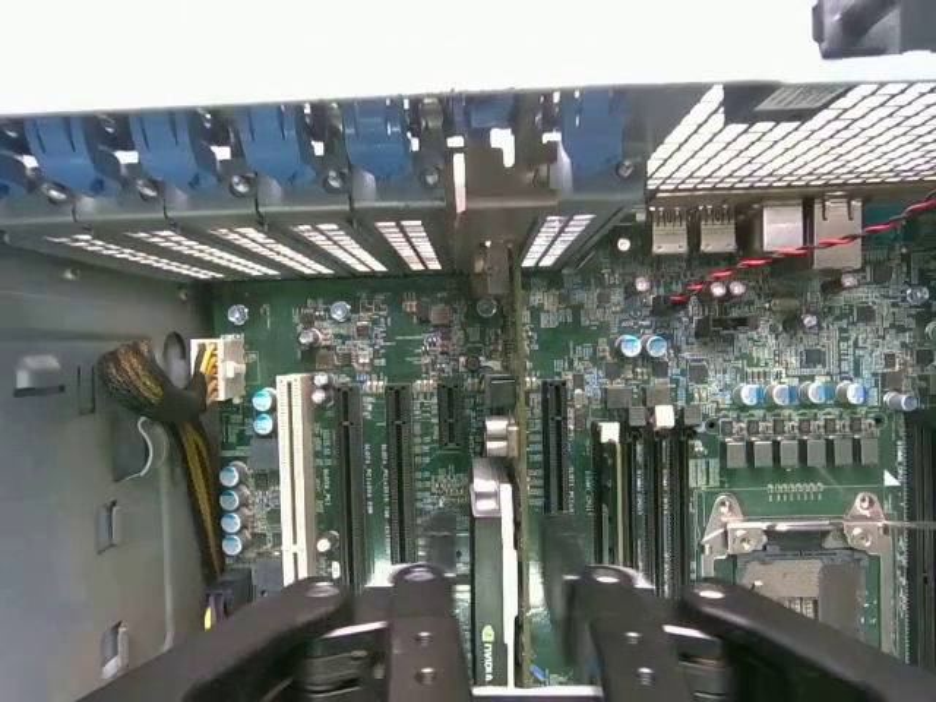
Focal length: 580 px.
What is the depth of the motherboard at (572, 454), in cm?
23.3
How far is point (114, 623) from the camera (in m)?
0.178
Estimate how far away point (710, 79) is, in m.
0.080
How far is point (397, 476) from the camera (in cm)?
23.2
